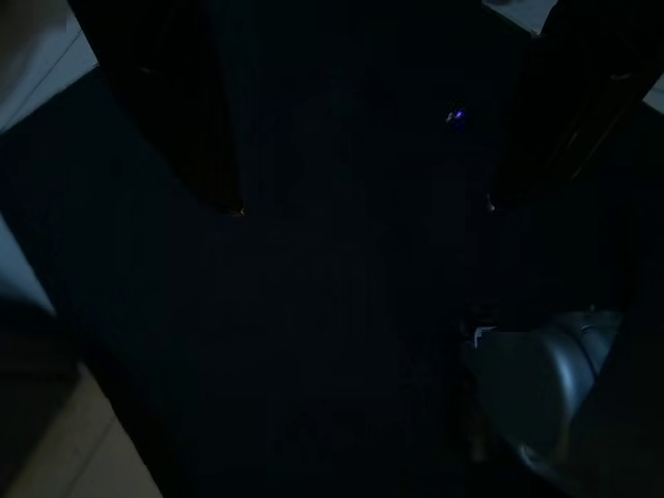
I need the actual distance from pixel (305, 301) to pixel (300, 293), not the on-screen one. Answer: 1.3 cm or so.
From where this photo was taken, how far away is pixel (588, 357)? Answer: Estimated at 24.6 cm.
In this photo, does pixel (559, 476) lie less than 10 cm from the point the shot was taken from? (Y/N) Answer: N
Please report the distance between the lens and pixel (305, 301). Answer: Roughly 56.5 cm.
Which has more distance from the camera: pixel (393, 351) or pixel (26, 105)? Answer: Pixel (26, 105) is the farther one.
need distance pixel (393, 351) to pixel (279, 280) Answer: That's roughly 17.7 cm.
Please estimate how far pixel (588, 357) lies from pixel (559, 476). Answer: I get 7.4 cm.
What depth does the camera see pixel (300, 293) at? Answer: Roughly 56.7 cm.
